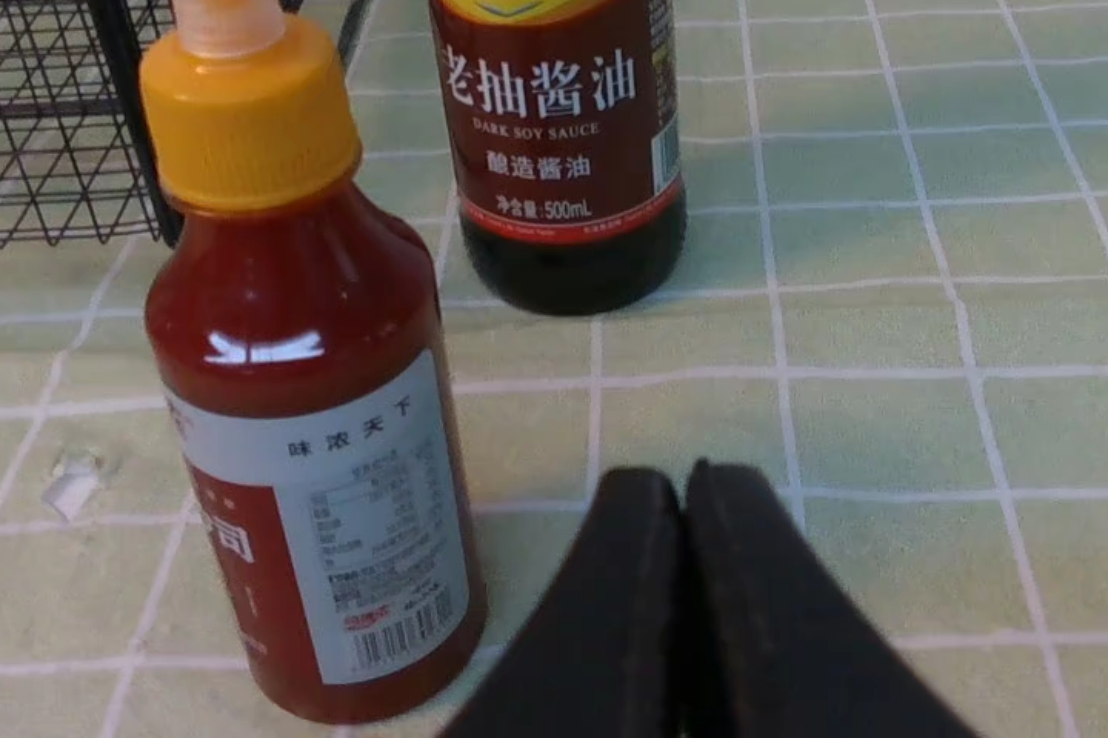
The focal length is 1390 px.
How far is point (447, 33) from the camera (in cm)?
35.0
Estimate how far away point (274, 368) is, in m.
0.233
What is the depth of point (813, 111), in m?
0.474
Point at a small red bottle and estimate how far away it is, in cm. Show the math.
Location: (308, 398)
Opposite edges: (146, 316), (434, 270)
Size in pixels = √((434 - 146)² + (316 - 270)²) = 292 px
Real size ≈ 5.0 cm
Distance from the camera = focal length · real size / size in pixels = 1390 · 5.0 / 292 = 23.8 cm
